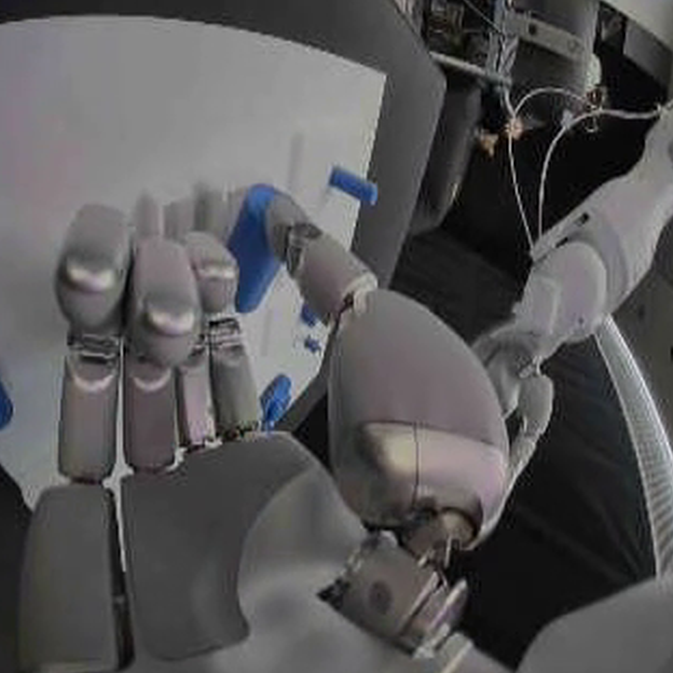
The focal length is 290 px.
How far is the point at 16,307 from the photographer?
0.222 feet

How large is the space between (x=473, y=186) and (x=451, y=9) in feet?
6.60

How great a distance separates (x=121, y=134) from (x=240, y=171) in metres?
0.07

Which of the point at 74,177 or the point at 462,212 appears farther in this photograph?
the point at 462,212

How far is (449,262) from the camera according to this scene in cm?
244.5

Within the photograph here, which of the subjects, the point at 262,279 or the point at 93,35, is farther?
the point at 262,279

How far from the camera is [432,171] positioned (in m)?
1.24

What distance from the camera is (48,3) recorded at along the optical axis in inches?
1.25

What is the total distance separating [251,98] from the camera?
129 mm

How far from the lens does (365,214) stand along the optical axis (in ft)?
1.25

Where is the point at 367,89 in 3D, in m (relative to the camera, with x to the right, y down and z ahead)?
(0.040, -0.186, 0.238)

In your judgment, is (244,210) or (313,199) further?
(313,199)

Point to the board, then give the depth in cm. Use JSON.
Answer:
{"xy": [14, 160], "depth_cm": 4.7}

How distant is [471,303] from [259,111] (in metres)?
2.28

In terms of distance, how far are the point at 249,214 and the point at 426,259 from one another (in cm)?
232.8

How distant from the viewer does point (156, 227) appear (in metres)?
0.12

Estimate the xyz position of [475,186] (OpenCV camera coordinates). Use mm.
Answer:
(1460, -1122, 2639)

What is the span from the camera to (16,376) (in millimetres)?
77
